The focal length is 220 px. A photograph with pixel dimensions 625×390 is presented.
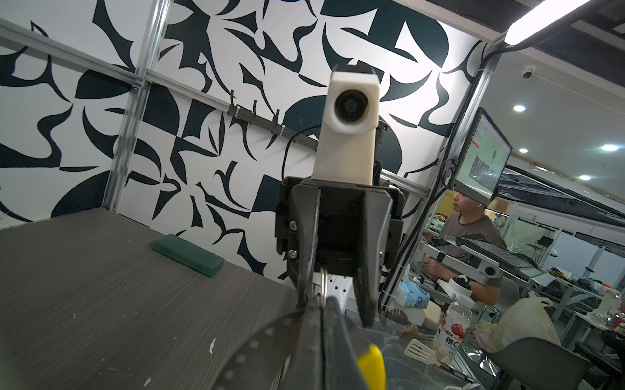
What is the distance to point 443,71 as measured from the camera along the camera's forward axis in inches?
27.71

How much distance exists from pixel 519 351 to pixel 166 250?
150.4cm

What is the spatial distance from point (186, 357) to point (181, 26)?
872mm

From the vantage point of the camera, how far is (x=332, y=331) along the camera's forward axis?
7.1 centimetres

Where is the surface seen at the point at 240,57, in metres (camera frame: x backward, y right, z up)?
(-0.718, -0.263, 0.397)

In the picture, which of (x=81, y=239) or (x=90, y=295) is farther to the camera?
(x=81, y=239)

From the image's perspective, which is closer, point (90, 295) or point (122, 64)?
point (90, 295)

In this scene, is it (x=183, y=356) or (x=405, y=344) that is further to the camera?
(x=405, y=344)

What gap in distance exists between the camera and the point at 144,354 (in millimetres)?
386

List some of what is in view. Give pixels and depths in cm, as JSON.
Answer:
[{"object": "dark green flat case", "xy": [188, 255], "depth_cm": 62.5}]

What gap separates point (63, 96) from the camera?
55.3 cm

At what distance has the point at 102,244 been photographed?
1.898 feet

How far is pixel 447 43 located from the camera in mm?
692

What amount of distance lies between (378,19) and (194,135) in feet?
2.30

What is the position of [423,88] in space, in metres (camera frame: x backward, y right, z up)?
(-0.713, 0.334, 0.298)

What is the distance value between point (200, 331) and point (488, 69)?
1.01 meters

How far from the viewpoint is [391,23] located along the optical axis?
0.69 m

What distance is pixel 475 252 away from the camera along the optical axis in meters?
0.53
